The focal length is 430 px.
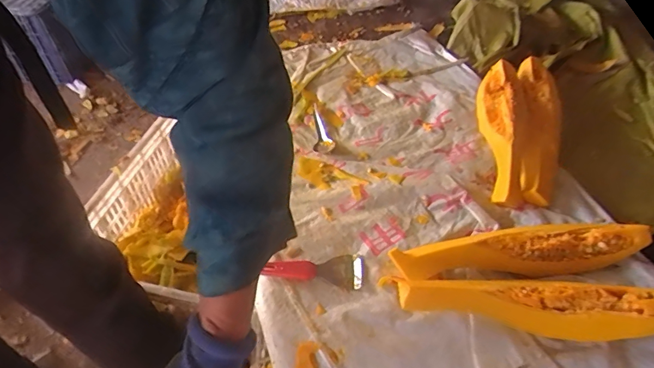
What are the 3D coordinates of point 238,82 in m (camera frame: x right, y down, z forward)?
(-0.061, -0.070, 0.298)

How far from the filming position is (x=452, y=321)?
576 mm

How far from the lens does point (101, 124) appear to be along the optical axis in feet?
5.169

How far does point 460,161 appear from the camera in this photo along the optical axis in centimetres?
78.7

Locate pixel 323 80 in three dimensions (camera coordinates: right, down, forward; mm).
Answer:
(-8, -244, 1020)

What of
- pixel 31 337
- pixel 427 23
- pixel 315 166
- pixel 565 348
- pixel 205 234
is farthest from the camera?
pixel 427 23

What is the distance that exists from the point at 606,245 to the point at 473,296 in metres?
0.212

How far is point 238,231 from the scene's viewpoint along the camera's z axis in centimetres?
31.7

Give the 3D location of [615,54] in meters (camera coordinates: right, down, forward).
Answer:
(0.664, -0.297, 0.989)

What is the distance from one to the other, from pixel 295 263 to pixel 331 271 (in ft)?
0.182

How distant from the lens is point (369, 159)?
0.808m

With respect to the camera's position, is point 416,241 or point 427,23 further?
point 427,23

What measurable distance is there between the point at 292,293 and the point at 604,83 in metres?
0.792

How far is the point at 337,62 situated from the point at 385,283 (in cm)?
64.2

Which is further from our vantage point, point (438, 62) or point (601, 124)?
point (438, 62)

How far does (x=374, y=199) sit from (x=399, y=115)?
0.790 feet

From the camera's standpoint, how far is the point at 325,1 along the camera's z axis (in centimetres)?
130.7

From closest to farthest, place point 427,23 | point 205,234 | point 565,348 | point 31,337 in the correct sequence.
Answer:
point 205,234 < point 565,348 < point 31,337 < point 427,23

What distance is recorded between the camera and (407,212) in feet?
2.343

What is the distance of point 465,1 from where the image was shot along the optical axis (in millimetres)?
1023

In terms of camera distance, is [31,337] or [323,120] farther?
[31,337]

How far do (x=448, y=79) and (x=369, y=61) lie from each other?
0.207 metres

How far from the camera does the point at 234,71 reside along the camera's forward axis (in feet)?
0.953
